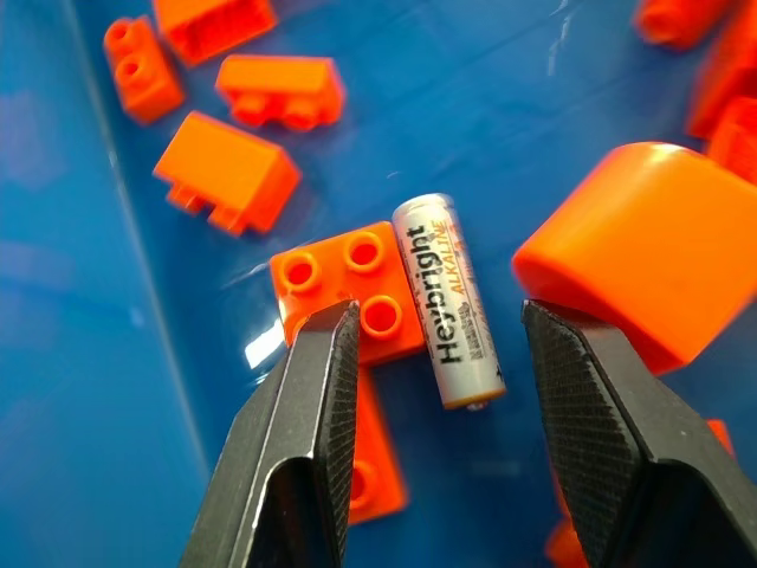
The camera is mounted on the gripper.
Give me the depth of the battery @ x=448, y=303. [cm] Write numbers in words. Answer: Eleven centimetres
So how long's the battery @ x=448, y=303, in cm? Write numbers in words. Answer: Five centimetres
